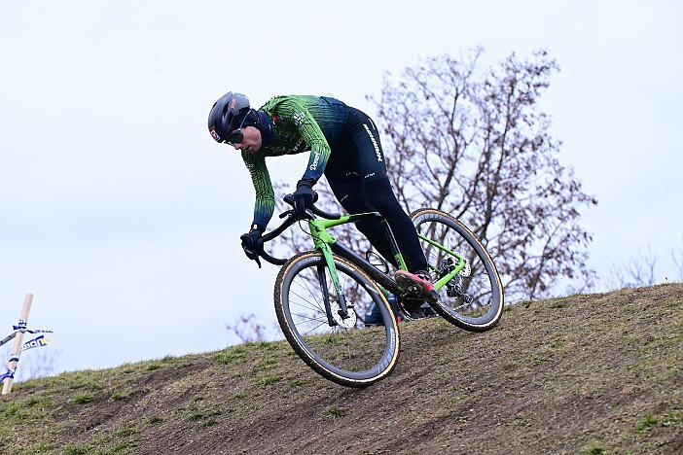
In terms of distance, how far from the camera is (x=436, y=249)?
17.5m

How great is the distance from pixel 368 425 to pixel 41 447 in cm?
536

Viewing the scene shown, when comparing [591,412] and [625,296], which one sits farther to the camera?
[625,296]

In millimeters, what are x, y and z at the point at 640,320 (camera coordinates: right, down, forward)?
(2307, 716, 14906)

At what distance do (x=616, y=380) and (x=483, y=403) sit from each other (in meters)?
1.14

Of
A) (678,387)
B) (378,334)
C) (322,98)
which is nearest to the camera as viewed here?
(678,387)

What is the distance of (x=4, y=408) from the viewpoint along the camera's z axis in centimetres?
2098

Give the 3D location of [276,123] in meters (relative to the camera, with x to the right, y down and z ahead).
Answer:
(-0.50, -0.81, 15.05)

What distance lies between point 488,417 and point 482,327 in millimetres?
4685

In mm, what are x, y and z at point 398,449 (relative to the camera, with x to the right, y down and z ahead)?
(355, 1385, 12047)

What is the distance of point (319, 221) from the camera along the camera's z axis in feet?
49.0

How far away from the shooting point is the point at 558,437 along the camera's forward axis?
10836 mm

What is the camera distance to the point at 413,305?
1590 cm

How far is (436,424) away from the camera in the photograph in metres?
12.6

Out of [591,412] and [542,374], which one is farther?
[542,374]

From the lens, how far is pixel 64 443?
17719 mm

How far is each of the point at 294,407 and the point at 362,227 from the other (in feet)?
5.66

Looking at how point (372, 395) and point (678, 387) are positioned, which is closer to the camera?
point (678, 387)

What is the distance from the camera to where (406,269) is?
16.0m

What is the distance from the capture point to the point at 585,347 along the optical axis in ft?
46.3

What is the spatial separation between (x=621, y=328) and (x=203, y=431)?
3.61 meters

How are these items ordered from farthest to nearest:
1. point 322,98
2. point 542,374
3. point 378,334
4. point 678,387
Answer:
point 378,334
point 322,98
point 542,374
point 678,387

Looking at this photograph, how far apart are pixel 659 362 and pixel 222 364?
29.6 feet
